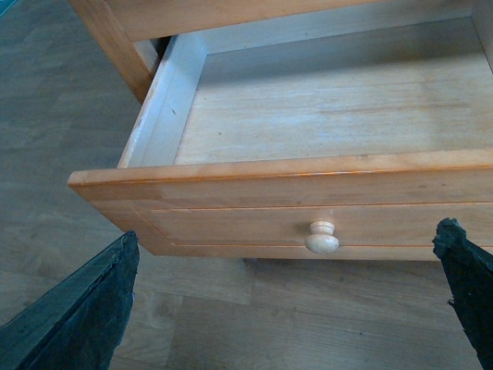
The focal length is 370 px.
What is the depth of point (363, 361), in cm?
51.2
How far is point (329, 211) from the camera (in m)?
0.261
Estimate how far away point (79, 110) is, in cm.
106.8
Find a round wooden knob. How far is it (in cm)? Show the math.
Location: (320, 241)
Endpoints: (321, 221), (321, 253)
Size in the image = 253 - 221 = 32 px
True size ≈ 2.3 cm
Depth = focal length · true size / size in the image = 370 · 2.3 / 32 = 26.6 cm
